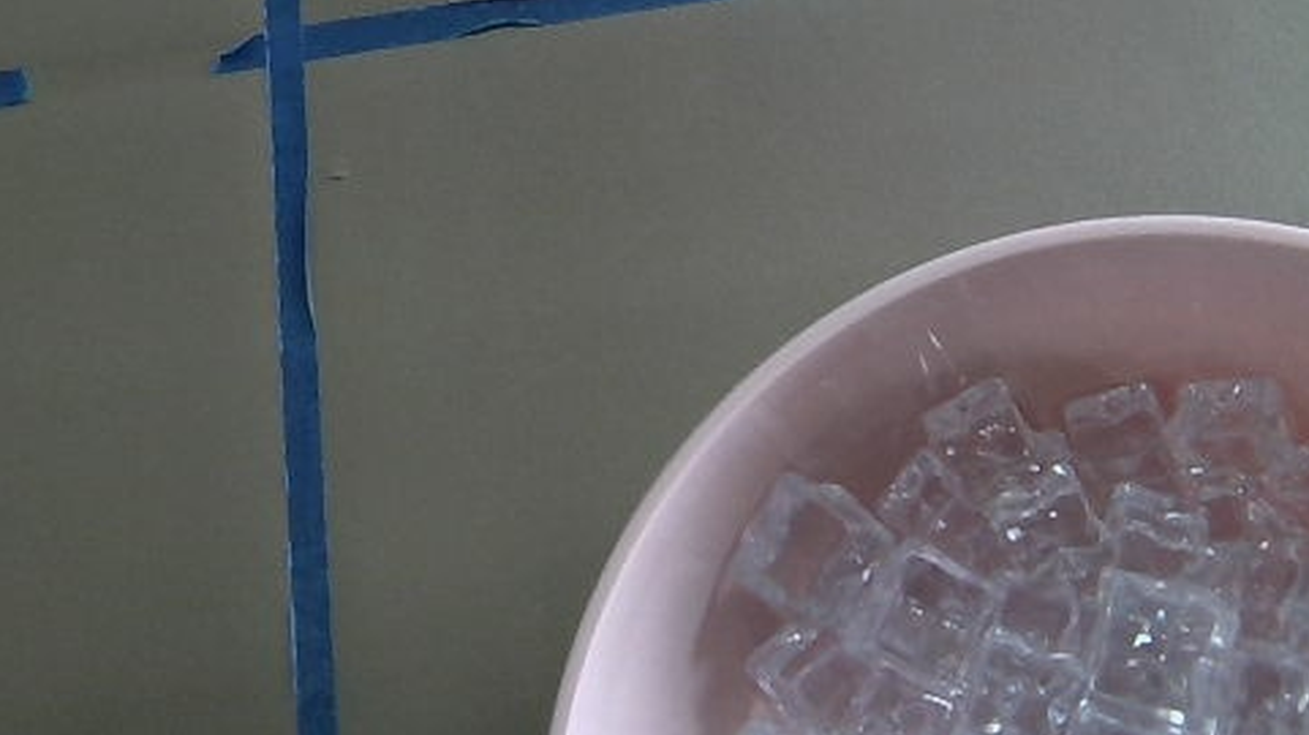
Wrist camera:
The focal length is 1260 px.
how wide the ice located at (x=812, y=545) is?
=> 2.6cm.
